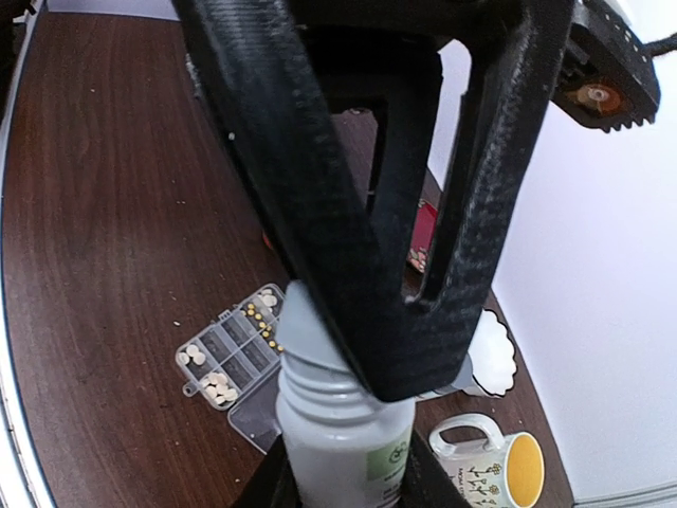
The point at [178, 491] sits 22.5 cm from the camera.
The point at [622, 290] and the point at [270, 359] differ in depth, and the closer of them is the point at [270, 359].
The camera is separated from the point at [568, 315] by 56.1 cm.
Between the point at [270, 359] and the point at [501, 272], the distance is 50.1 cm.
